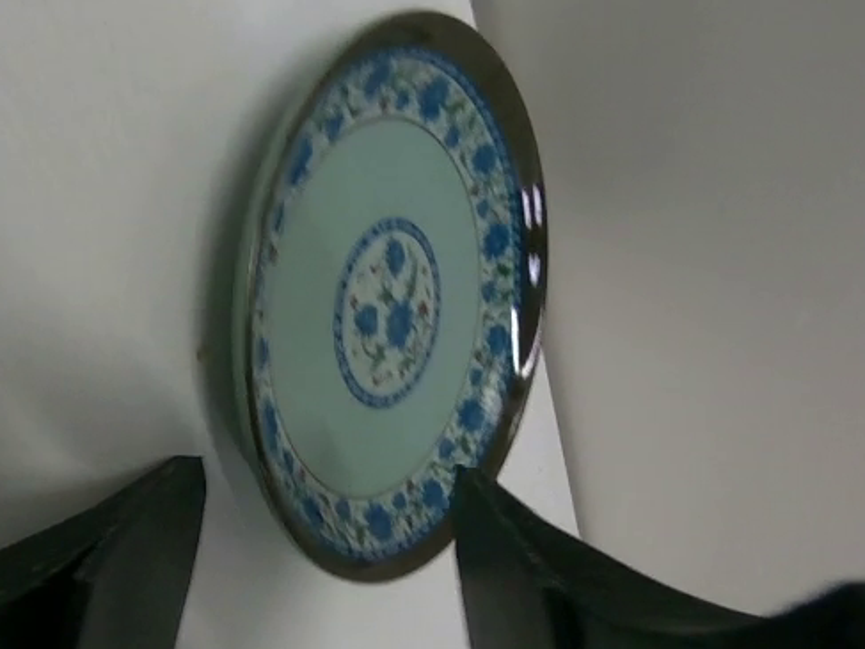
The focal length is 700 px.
The left/right gap between the gripper fingers and the plate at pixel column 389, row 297 measures 0.017m to the right.
Along where the gripper points, the separation between its tips and the plate is 0.067m.
